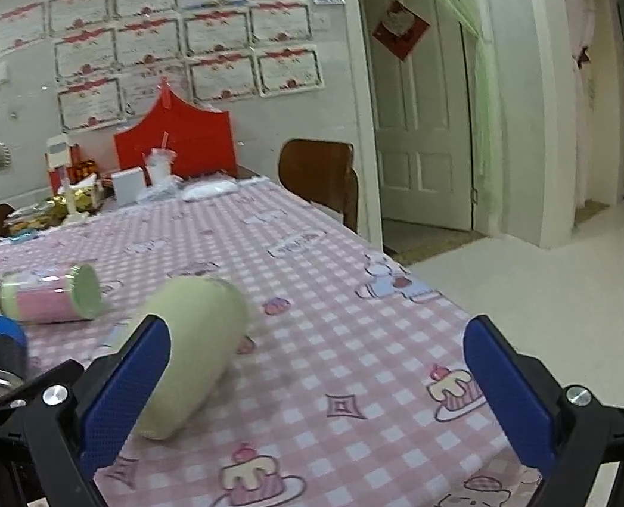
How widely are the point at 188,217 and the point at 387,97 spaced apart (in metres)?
2.04

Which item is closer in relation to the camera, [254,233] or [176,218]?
[254,233]

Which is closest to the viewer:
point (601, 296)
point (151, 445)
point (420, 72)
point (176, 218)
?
point (151, 445)

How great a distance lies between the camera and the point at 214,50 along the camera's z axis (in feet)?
4.14

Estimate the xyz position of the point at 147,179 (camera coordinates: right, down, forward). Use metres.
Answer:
(-0.486, -0.209, 0.996)

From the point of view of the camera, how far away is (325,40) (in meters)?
1.41

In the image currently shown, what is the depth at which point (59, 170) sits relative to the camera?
768 mm

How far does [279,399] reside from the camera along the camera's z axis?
252 millimetres

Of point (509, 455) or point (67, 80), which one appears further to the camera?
point (67, 80)

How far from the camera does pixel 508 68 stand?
1724 millimetres

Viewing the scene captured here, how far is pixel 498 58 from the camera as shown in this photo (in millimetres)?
1753

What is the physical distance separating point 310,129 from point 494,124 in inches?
46.23

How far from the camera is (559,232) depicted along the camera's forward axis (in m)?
1.89

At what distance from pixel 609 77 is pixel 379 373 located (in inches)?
124.41

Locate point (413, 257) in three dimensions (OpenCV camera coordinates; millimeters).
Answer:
(604, 27, 2136)

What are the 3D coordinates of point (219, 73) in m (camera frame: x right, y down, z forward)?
(-0.373, -0.706, 1.303)

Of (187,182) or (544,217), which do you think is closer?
(187,182)

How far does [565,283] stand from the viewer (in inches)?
61.59

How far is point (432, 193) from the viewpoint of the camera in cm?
239.4

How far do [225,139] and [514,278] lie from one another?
154.6cm

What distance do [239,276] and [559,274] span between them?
1.86 meters

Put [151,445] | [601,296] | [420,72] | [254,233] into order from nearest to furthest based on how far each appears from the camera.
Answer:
1. [151,445]
2. [254,233]
3. [601,296]
4. [420,72]

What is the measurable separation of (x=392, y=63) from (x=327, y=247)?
217.3 cm
